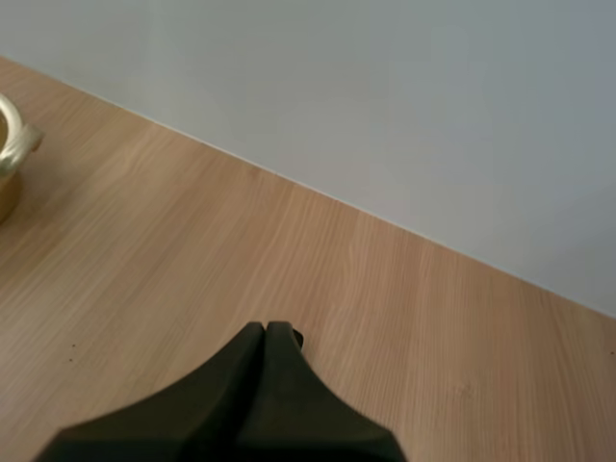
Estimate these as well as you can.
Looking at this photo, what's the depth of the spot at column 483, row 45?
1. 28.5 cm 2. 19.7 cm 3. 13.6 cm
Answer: 1
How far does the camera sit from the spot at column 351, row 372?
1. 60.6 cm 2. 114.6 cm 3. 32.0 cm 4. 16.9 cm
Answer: 3
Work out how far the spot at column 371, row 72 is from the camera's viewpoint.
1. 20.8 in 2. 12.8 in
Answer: 2
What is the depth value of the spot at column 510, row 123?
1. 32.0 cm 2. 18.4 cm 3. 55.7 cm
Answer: 1
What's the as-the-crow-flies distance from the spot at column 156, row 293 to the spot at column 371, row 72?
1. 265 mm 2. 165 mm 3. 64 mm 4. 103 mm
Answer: 1
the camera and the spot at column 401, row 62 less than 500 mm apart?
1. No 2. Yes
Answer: 2
